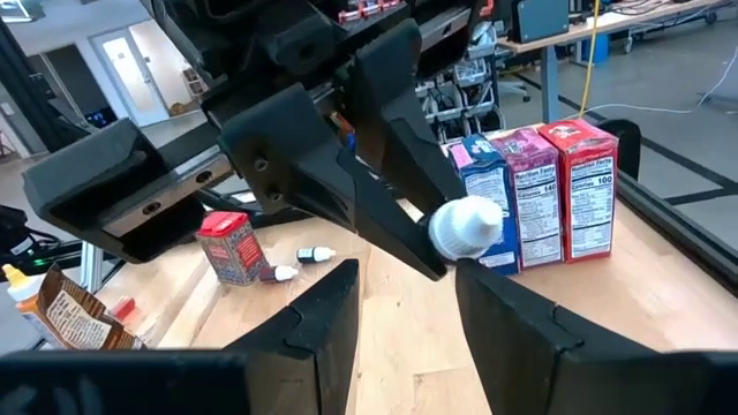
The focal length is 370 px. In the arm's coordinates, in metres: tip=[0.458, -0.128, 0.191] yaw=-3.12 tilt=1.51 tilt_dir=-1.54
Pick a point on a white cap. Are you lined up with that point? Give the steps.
White cap: at (467, 226)
Going straight down, the gripper lands: below the picture
Error right in the picture ~ 0.019 m
Error up in the picture ~ -0.002 m
Picture right, in the arm's axes = (cos(yaw), sin(yaw)) = (cos(-3.12), sin(-3.12)) = (-1.000, -0.022)
Picture up, in the arm's axes = (-sin(yaw), cos(yaw)) = (0.022, -1.000)
Move = error right * picture right + error up * picture up = 0.019 * (-1.000, -0.022) + (-0.002) * (0.022, -1.000) = (-0.019, 0.002) m
New position = tip + move = (0.458, -0.128) + (-0.019, 0.002) = (0.439, -0.126) m
Length of the move = sqrt((-0.019)**2 + 0.002**2) = 0.019 m
Lined up (within 0.02 m)? 0.019 < 0.02, so yes
